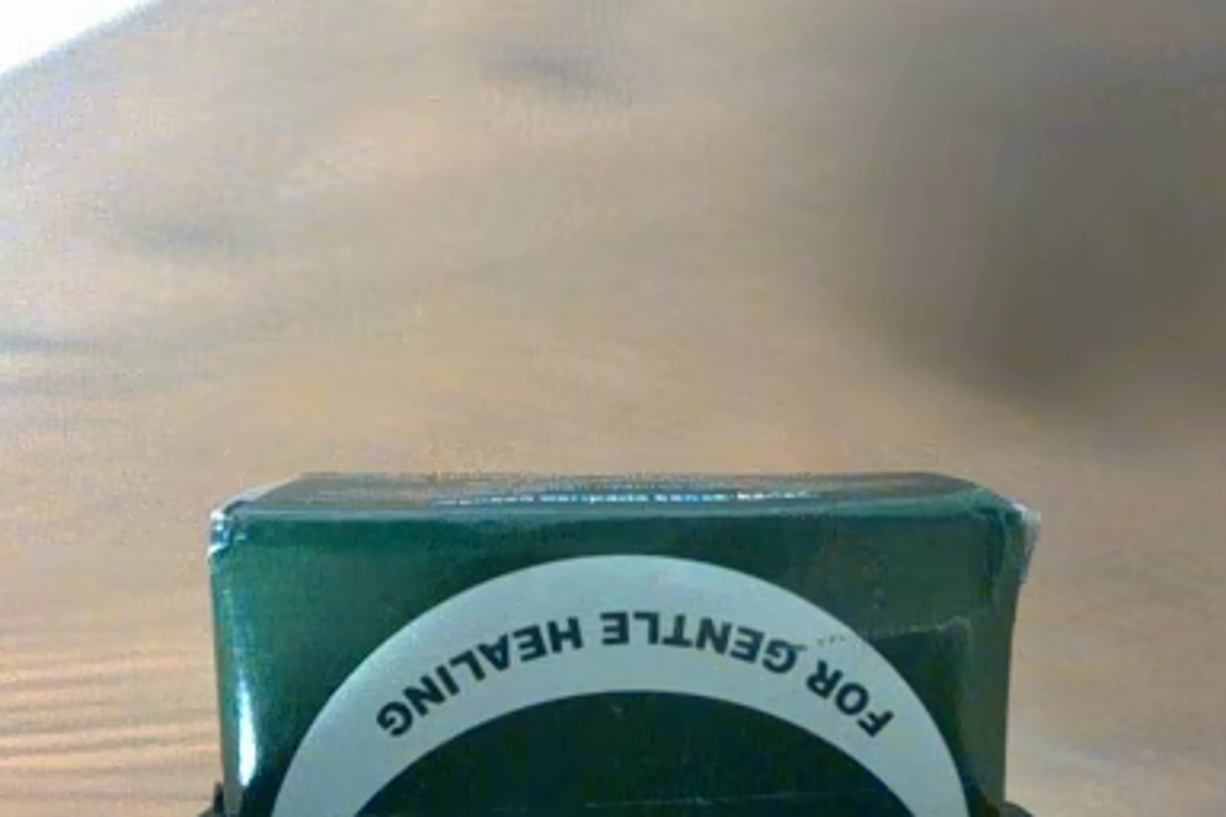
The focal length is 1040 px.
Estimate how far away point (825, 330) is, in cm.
23.4
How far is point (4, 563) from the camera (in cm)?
33.3
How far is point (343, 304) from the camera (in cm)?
29.0
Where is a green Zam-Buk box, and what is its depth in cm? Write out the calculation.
Position in the image: (614, 700)
Opposite edges: (225, 778), (1000, 778)
Span in the image = 1000 − 225 = 775 px
Actual span ≈ 6.0 cm
Depth = focal length × actual span ÷ span in the image = 1040 × 6.0 ÷ 775 = 8.1 cm
